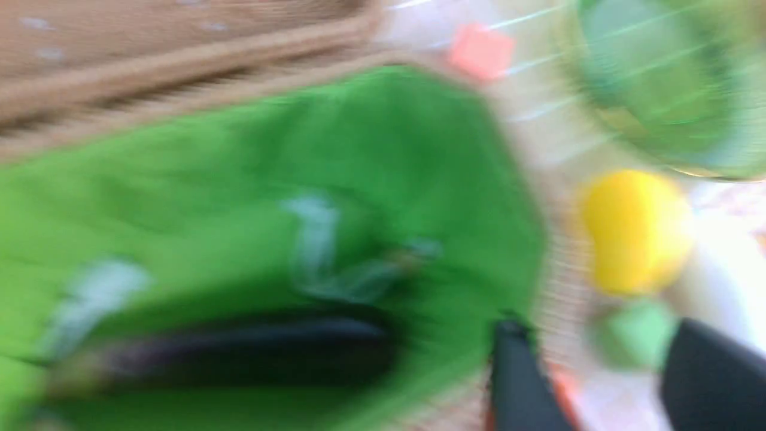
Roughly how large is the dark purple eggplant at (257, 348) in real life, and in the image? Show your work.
Real size ≈ 15.0 cm
Edge pixels: (70, 356), (399, 343)
Apparent size = √((399 - 70)² + (356 - 343)²) = 329 px
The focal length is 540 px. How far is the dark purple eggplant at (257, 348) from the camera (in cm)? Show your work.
Depth = focal length · real size / apparent size = 540 · 15.0 / 329 = 24.6 cm
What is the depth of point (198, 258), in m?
0.28
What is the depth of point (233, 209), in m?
0.28
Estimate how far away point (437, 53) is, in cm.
43.1
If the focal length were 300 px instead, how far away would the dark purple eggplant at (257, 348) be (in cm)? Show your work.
Depth = focal length · real size / apparent size = 300 · 15.0 / 329 = 13.7 cm
